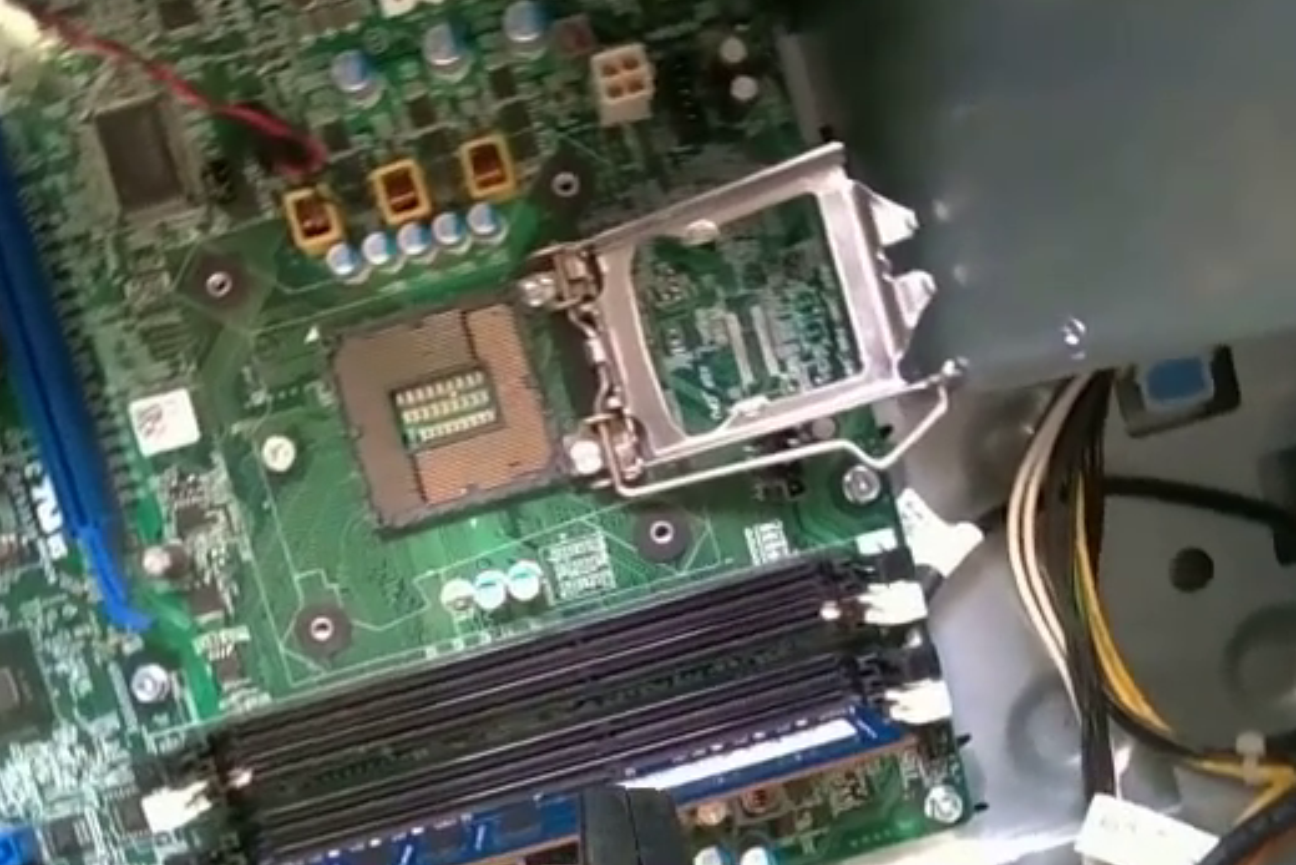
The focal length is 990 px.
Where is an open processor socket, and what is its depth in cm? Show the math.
Location: (444, 400)
Endpoints: (418, 317), (473, 506)
Span in pixels = sqrt((473 - 418)^2 + (506 - 317)^2) = 197 px
Real span: about 4.0 cm
Distance from the camera = focal length * real span / span in pixels = 990 * 4.0 / 197 = 20.1 cm
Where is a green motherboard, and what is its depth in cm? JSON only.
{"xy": [260, 542], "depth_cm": 20.7}
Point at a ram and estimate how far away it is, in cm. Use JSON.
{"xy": [484, 833], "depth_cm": 19.3}
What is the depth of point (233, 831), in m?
0.203
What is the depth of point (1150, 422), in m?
0.216
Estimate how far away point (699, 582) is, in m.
0.208
